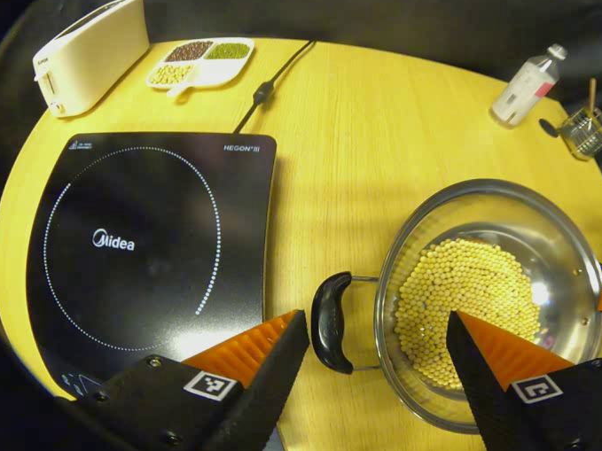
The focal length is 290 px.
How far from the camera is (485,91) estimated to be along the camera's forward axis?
39.3 centimetres

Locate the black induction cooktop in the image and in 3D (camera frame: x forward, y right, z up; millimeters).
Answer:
(149, 247), at (212, -128, -23)

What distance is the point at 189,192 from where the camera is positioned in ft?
0.767

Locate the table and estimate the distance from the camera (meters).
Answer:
(362, 141), 0.323 meters

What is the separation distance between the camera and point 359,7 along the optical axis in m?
0.328

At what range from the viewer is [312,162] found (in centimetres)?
30.6

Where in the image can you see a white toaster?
[91, 52]

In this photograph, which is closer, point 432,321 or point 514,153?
point 432,321

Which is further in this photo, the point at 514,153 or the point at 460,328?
the point at 514,153

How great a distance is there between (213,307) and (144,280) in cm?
6.4

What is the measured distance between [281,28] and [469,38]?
346mm

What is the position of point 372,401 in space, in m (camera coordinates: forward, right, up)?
(0.206, 0.049, -0.184)

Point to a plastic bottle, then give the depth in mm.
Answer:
(526, 88), 263 mm

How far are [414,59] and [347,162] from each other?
324 mm

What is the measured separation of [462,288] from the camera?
23.4 centimetres

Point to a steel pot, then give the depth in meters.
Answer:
(566, 247), 0.201 meters

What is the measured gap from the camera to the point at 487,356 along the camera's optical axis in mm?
87

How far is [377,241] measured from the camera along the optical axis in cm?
26.9

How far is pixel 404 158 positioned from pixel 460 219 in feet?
0.395

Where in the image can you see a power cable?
[269,88]

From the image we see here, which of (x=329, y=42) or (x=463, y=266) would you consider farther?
(x=329, y=42)

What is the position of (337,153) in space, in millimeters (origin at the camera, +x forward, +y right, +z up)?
(313, 40, 93)

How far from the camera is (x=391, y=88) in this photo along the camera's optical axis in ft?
1.217
